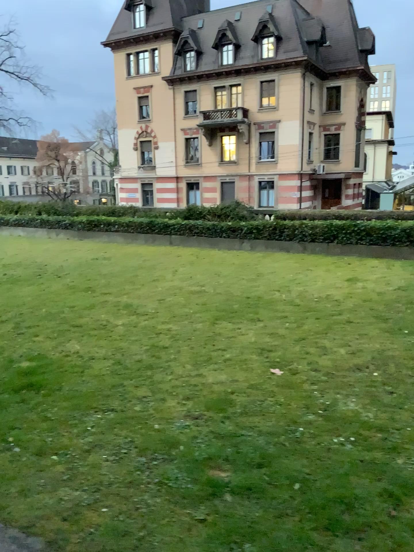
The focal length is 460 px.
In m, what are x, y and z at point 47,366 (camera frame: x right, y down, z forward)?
(-1.34, 0.82, 3.89)

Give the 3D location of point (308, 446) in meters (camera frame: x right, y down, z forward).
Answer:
(0.59, 1.02, 2.66)

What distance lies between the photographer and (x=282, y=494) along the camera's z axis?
2.25 metres

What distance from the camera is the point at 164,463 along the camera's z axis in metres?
2.54

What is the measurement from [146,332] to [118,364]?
802 mm

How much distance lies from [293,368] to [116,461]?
1.71 metres

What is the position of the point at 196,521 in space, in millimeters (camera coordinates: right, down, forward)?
(-45, 1148, 2092)

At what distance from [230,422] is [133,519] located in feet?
3.22

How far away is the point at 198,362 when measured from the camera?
13.0 feet

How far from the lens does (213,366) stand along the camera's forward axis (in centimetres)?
385

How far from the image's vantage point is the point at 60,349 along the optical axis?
14.0 feet

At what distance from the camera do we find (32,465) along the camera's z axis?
254cm

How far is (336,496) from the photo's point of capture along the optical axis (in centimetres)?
222

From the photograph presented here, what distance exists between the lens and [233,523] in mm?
2072

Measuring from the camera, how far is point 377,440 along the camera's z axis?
8.87ft

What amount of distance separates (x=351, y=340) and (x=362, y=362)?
1.72 ft
